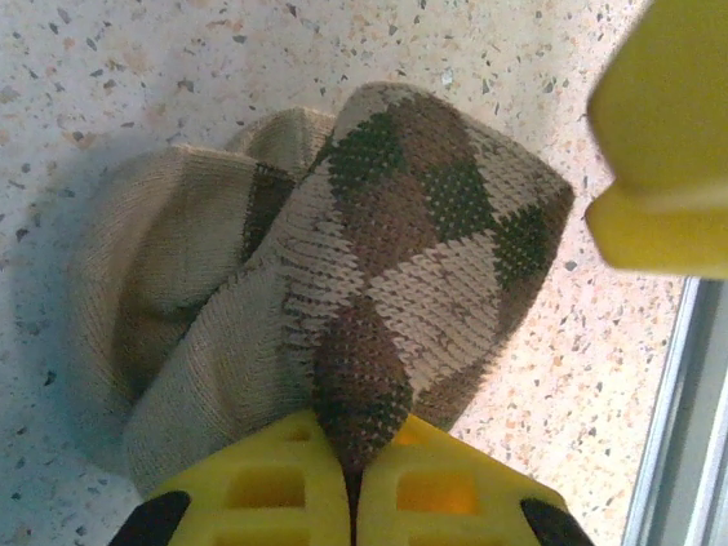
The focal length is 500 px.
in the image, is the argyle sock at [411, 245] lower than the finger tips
no
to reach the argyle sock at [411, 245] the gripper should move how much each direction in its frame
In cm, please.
right 0.9; up 3.9; forward 0.2
